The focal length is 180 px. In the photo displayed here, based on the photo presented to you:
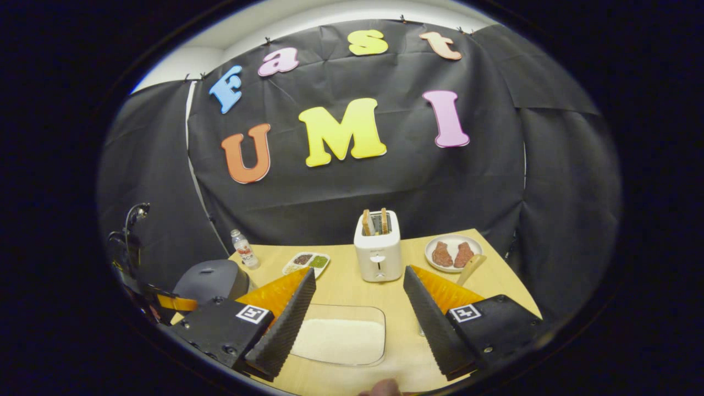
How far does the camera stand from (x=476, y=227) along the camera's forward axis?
0.74m

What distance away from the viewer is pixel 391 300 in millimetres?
392

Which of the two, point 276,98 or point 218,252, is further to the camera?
point 218,252

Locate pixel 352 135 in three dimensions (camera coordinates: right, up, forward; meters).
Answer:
(-0.009, 0.324, 0.709)

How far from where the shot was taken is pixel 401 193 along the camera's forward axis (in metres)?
0.74

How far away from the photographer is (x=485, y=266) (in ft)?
1.32

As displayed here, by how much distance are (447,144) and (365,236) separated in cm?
56.8

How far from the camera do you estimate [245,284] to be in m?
0.31

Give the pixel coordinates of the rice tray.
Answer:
(341, 335)

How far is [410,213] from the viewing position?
30.12 inches

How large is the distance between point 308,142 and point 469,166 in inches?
29.34

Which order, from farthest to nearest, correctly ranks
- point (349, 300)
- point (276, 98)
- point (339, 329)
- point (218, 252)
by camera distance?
point (218, 252)
point (276, 98)
point (349, 300)
point (339, 329)

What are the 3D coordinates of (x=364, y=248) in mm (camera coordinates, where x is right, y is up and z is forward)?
(26, -135, 438)

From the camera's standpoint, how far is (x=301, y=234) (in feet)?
2.75

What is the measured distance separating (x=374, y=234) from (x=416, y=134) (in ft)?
1.65

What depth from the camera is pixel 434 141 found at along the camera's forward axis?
660 millimetres

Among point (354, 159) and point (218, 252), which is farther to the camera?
point (218, 252)

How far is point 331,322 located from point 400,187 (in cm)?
62.5
